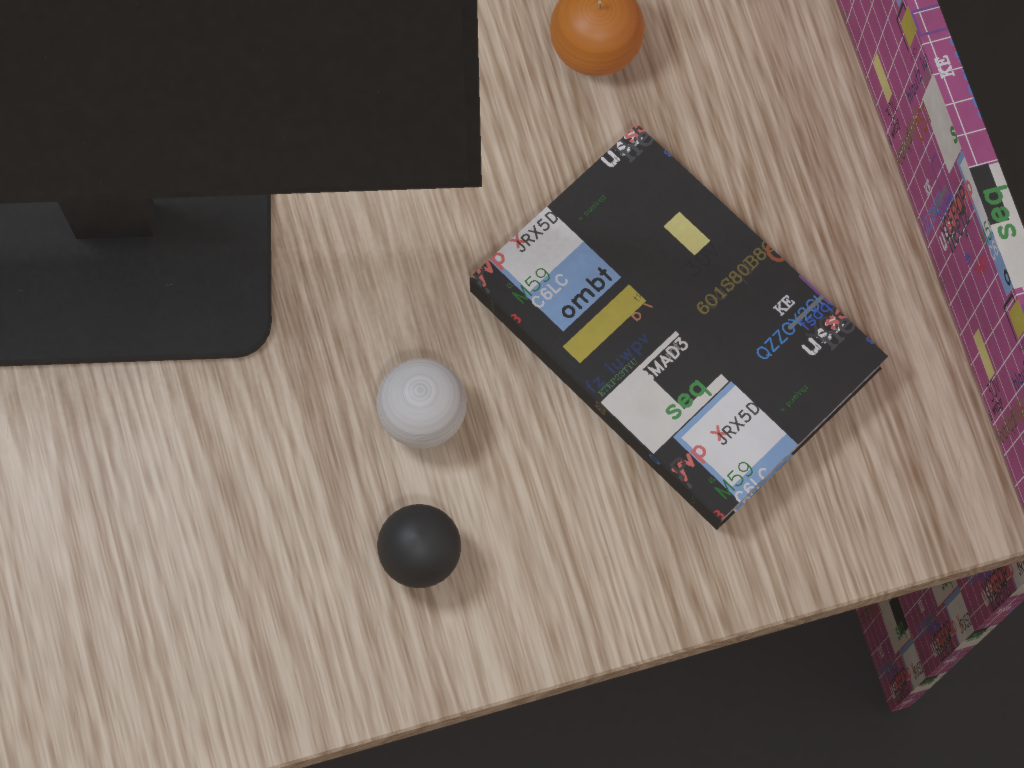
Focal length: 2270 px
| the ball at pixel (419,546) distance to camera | 1.50 m |
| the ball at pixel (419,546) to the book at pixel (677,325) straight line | 0.24 m |
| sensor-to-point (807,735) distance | 2.17 m |
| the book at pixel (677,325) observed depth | 1.58 m |
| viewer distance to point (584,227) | 1.60 m |
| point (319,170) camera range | 1.49 m |
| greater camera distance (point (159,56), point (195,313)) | Point (195,313) |
